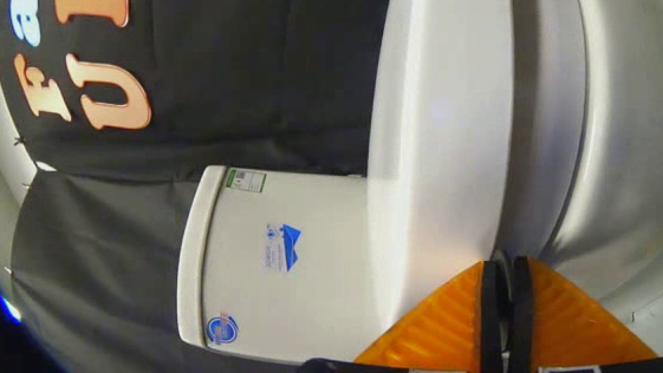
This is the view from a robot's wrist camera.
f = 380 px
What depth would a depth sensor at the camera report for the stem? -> No stem in view, so I can't say.
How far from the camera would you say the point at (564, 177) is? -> approximately 12.5 centimetres
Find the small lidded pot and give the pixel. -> I don't see the small lidded pot anywhere in the frame.
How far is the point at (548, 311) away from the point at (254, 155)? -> approximately 152.8 centimetres
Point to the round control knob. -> I can't answer that: there isn't a round control knob in the photo.
